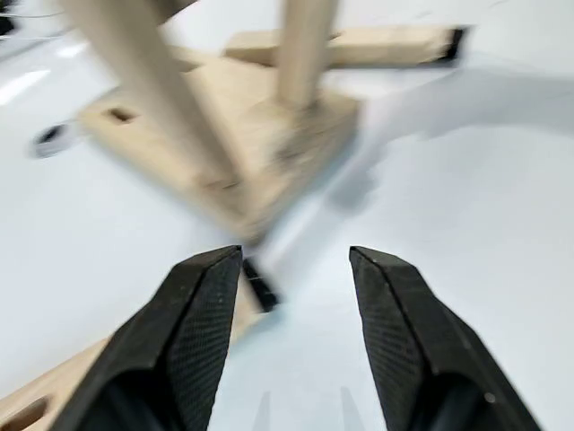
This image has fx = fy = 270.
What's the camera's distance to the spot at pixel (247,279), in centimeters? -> 15.7cm
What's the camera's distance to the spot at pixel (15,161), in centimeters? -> 27.2cm
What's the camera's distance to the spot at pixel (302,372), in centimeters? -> 14.1cm
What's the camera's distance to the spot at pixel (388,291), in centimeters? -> 6.6cm
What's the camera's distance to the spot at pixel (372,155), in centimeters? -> 21.5cm
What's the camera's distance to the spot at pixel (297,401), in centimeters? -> 13.5cm
